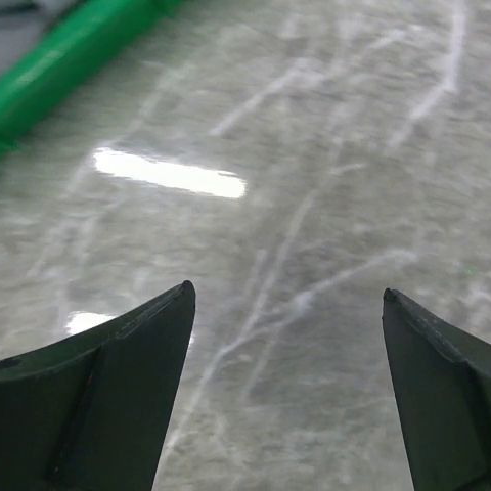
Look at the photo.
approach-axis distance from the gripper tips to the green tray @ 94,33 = 12.7cm
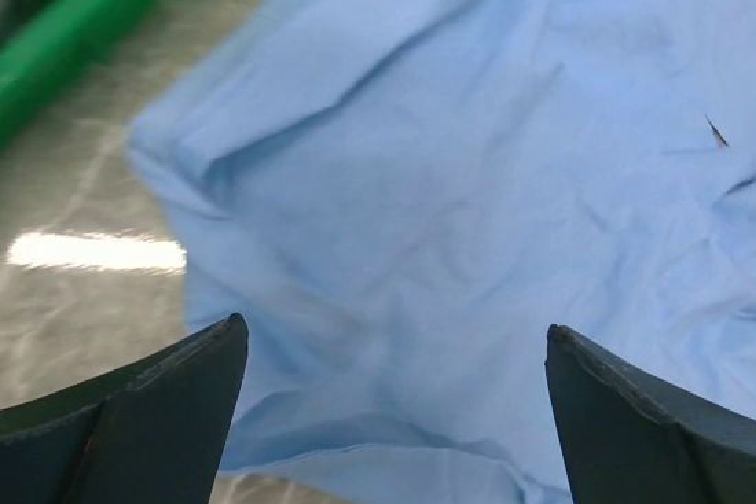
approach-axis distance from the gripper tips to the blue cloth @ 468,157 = 18.7cm
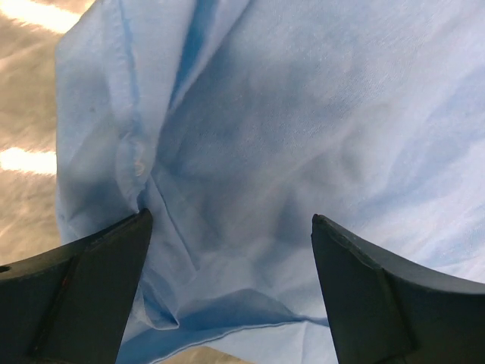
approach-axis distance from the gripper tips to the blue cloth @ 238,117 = 4.0cm
